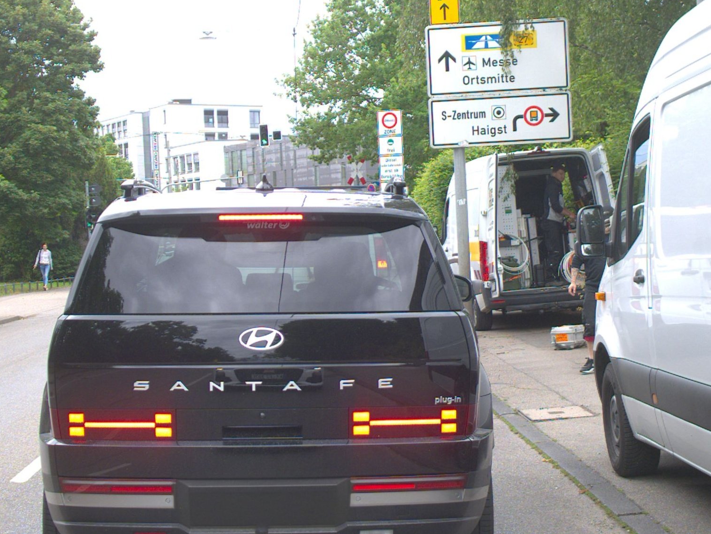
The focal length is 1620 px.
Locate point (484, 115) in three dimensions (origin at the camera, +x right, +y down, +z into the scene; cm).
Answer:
(184, -213, 2295)

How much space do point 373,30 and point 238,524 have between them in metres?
57.8

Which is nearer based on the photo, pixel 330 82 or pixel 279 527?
pixel 279 527

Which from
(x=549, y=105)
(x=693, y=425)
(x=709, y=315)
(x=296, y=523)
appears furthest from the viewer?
(x=549, y=105)

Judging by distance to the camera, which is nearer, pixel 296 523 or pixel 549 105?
pixel 296 523

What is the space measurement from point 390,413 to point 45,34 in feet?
179

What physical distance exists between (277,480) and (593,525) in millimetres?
3204

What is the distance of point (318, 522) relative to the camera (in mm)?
6093

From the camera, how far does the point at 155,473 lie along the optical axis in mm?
6005

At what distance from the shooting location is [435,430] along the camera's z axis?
19.9 ft

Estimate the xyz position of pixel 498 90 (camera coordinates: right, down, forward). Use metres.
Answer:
(2.01, -2.48, 22.89)

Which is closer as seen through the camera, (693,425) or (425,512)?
(425,512)

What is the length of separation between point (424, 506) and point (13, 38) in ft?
178

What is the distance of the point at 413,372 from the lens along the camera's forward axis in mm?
6018

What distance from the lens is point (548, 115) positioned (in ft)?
74.9

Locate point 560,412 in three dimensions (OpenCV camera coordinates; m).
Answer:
(1.73, 1.22, 13.65)

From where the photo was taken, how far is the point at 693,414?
7.77 m

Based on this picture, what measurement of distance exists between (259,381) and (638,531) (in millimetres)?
3110

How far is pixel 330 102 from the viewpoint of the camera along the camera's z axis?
62299 mm

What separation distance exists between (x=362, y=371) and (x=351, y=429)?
0.22 metres

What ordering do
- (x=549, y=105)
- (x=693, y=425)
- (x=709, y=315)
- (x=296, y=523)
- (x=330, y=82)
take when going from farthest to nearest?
1. (x=330, y=82)
2. (x=549, y=105)
3. (x=693, y=425)
4. (x=709, y=315)
5. (x=296, y=523)

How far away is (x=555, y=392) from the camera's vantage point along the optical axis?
15264 millimetres

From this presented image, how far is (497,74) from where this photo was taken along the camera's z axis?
22.9 meters
